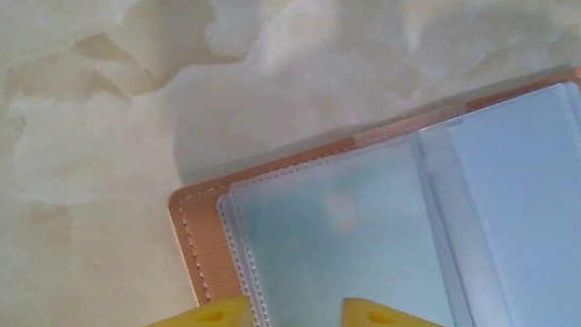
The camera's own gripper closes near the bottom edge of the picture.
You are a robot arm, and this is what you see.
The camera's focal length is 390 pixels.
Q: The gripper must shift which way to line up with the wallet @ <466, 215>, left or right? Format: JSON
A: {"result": "right"}
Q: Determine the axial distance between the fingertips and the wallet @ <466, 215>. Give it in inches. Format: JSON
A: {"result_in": 1.5}
